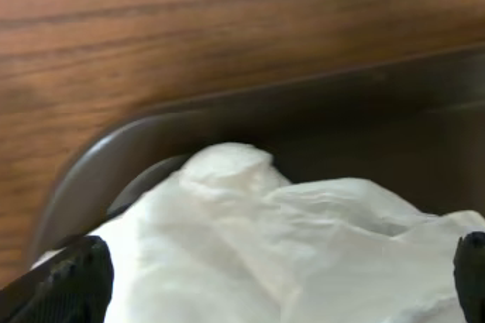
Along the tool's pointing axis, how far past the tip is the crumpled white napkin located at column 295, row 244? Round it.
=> 3 centimeters
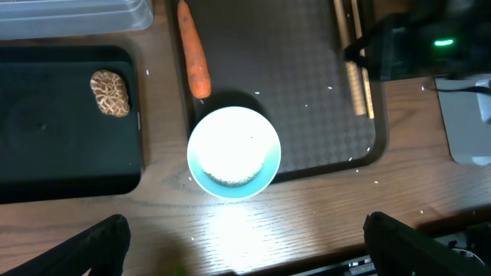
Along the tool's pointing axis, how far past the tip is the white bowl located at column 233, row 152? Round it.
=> 24 centimeters
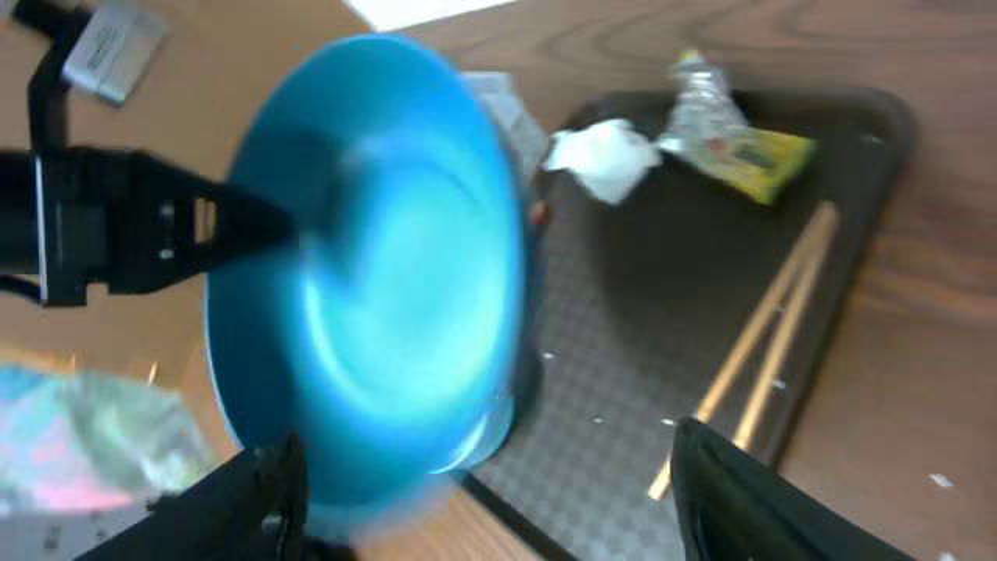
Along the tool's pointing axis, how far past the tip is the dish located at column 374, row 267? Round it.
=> 16 centimeters
